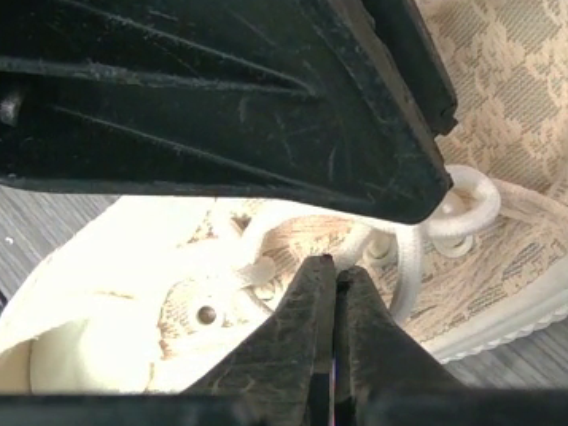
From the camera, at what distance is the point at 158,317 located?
170mm

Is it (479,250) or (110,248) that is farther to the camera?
(110,248)

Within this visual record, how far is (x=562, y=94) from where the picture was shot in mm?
144

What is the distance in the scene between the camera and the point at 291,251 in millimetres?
154

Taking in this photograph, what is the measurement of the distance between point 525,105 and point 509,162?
0.014 metres

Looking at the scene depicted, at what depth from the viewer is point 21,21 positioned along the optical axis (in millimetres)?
94

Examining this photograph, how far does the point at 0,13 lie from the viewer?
0.301 ft

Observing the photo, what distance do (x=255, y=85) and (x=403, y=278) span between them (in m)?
0.056

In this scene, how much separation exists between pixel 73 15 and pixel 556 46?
0.098 m

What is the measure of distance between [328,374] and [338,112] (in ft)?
0.133

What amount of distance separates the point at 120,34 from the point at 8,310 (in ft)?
0.403

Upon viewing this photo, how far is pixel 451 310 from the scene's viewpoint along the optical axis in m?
0.153

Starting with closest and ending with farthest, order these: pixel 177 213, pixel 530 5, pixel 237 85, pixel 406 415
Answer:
pixel 406 415
pixel 237 85
pixel 530 5
pixel 177 213

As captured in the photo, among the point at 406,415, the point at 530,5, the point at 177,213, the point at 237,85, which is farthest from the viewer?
the point at 177,213

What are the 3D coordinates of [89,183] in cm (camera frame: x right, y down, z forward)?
(-3.0, -0.5, 11.0)

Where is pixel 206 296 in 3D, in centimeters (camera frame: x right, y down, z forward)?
(-1.8, 2.0, 16.8)

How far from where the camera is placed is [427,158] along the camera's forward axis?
11.2cm

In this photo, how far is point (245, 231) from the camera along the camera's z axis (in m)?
0.158

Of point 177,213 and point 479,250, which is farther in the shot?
point 177,213

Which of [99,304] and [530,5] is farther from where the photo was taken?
[99,304]

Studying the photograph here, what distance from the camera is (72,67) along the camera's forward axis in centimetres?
9.4

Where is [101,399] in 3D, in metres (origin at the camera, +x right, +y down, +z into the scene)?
(-0.009, 0.010, 0.037)
